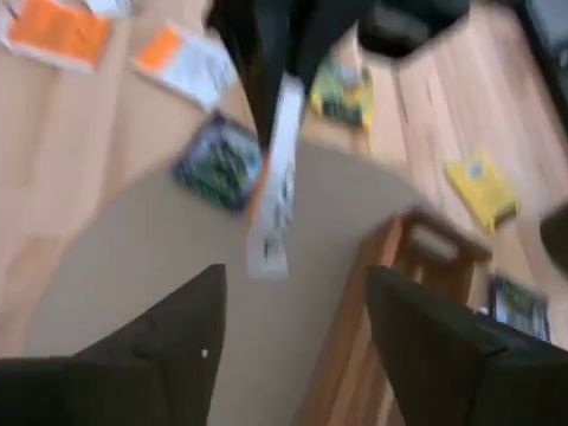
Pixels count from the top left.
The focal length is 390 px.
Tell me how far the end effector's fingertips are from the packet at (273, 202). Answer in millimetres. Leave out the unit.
24

